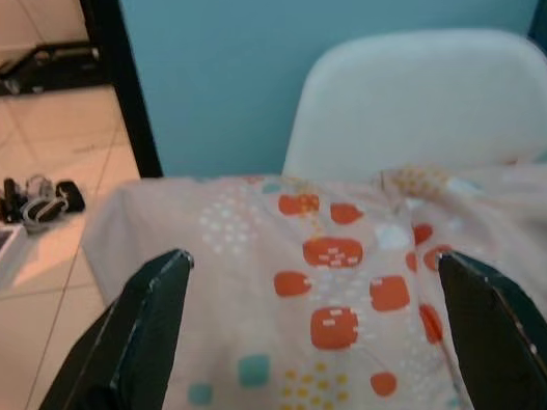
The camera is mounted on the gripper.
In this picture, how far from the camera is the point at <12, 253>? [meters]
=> 1.306 meters
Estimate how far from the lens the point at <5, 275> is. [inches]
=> 49.1 inches
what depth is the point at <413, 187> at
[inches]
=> 14.5 inches
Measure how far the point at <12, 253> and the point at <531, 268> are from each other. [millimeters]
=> 1399 millimeters
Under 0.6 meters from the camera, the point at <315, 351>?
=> Yes
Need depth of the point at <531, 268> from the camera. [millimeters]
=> 309 millimeters
